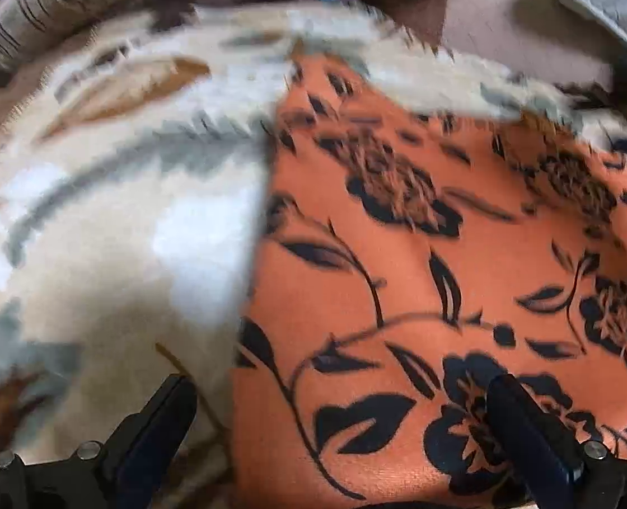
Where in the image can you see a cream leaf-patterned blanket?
(76, 240)

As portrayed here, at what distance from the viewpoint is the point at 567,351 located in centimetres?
11.0

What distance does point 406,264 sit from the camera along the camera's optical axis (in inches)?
5.27

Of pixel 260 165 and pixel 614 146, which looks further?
pixel 614 146

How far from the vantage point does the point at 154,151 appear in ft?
0.64

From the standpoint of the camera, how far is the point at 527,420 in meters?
0.07

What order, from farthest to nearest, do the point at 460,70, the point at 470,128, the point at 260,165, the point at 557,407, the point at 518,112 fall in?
the point at 460,70 → the point at 518,112 → the point at 470,128 → the point at 260,165 → the point at 557,407

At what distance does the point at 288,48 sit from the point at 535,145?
0.25 metres

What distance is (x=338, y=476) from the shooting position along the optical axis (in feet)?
0.26

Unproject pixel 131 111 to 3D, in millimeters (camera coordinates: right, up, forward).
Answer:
(-142, 112, 223)

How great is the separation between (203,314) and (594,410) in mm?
161

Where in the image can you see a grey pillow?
(615, 11)

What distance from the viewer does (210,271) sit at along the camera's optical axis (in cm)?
14.8

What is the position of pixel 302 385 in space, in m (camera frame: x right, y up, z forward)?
(-0.004, -0.040, 0.099)

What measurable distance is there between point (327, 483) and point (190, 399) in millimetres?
52

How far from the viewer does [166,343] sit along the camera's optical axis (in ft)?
0.41

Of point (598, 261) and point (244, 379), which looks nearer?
point (244, 379)

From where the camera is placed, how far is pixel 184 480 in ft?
0.31

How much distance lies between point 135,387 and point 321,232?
9.6 centimetres
